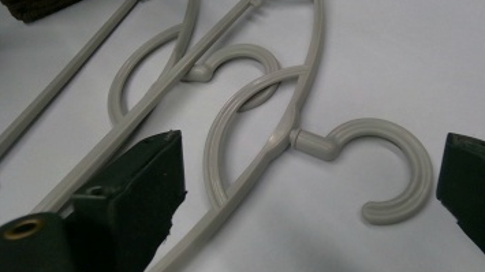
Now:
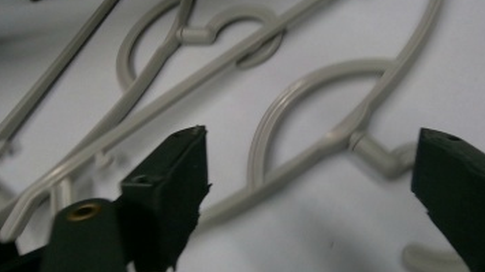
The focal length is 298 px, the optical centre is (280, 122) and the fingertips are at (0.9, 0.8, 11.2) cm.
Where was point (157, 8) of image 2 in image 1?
[154, 41]
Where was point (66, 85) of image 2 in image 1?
[53, 117]
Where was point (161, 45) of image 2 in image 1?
[157, 81]
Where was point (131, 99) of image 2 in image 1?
[122, 136]
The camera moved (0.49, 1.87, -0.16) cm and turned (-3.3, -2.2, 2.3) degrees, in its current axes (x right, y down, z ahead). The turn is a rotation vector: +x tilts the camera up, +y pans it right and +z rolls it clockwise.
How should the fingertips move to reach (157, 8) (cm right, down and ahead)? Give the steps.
Same point in image 1: (154, 41)
Lens distortion: small
With the camera's turn undone = (154, 41) rotated by (3.3, 2.2, -2.3) degrees = (162, 29)
Shift in y = 29 - 8 = 21 px
Pixels from centre = 29 - 122 = -93 px
Depth = (focal length * move down - pixels from centre * move ahead) / shift = (298 * 1.87 - (-93) * (-0.16)) / 21 = (557.26 - 14.88) / 21 = 542.38 / 21 = 25.8 cm
Right of the camera = (x - centre x) * depth / focal length = (157 - 280) * 25.8 / 298 = -10.6 cm
Down from the camera = (y - centre y) * depth / focal length = (8 - 122) * 25.8 / 298 = -9.9 cm
Offset = (right, down, depth) - fingertips = (-10.6, -9.9, 25.8) - (0.9, 0.8, 11.2) = (-11.5, -10.7, 14.6) cm
Is that point where the fingertips would close? no
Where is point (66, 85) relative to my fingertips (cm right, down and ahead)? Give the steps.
Same point in image 1: (53, 117)
Lens distortion: small
With the camera's turn undone = (53, 117) rotated by (3.3, 2.2, -2.3) degrees = (70, 109)
Shift in y = 109 - 85 = 24 px
Pixels from centre = 109 - 122 = -13 px
Depth = (focal length * move down - pixels from centre * move ahead) / shift = (298 * 1.87 - (-13) * (-0.16)) / 24 = (557.26 - 2.08) / 24 = 555.18 / 24 = 23.1 cm
Right of the camera ~ -16.8 cm
Down from the camera ~ -2.9 cm
Offset = (right, down, depth) - fingertips = (-16.8, -2.9, 23.1) - (0.9, 0.8, 11.2) = (-17.7, -3.7, 11.9) cm
Is that point where the fingertips would close? no
